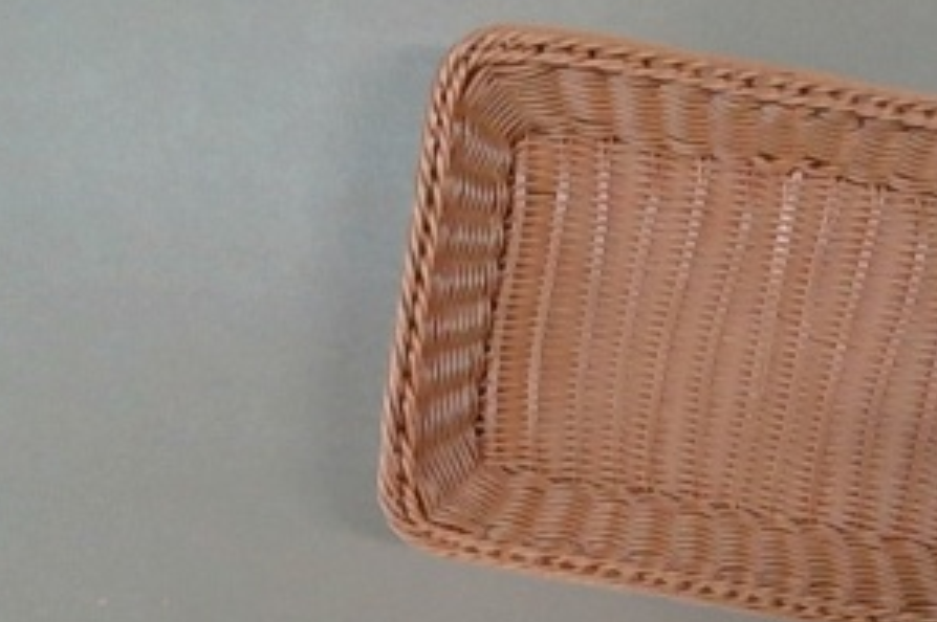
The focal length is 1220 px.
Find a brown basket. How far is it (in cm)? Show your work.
Location: (762, 340)
Opposite edges: (728, 602), (824, 76)
Span in the image = √((824 − 728)² + (602 − 76)²) = 535 px
True span ≈ 24.6 cm
Distance from the camera = focal length × true span ÷ span in the image = 1220 × 24.6 ÷ 535 = 56.1 cm
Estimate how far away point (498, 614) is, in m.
0.635
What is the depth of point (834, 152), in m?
0.583
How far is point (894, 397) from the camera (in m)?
0.617
